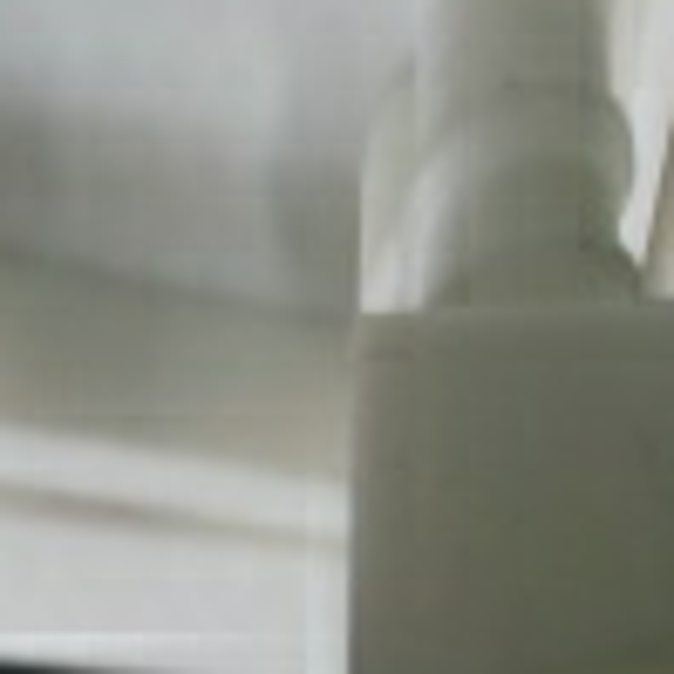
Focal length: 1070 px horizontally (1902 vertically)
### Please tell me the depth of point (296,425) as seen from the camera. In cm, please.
approximately 19.2 cm

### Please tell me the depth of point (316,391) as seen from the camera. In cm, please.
approximately 19.5 cm

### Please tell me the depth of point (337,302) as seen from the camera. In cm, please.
approximately 19.7 cm

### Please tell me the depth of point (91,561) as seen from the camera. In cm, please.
approximately 18.9 cm

